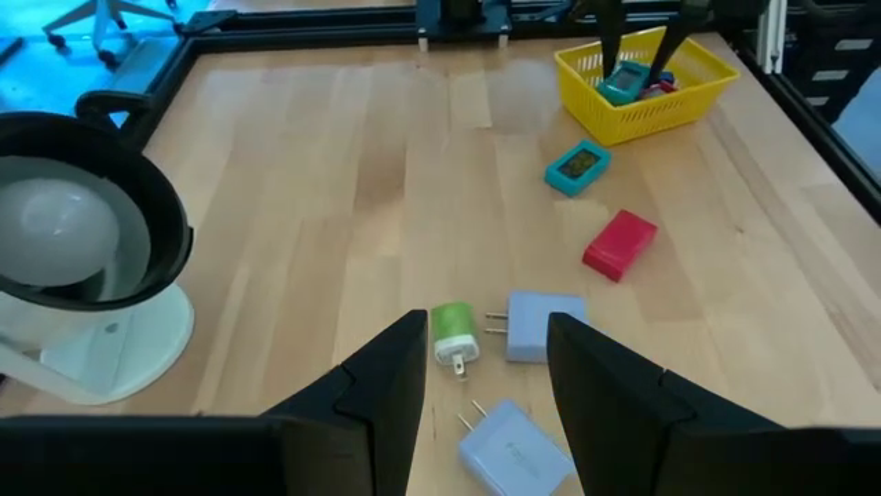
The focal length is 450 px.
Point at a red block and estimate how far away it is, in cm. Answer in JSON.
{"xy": [616, 247], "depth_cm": 36.1}
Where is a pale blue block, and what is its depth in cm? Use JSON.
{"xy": [510, 453], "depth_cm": 25.7}
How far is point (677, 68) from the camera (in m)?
0.496
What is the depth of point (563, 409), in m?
0.093
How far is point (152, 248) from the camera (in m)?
0.281
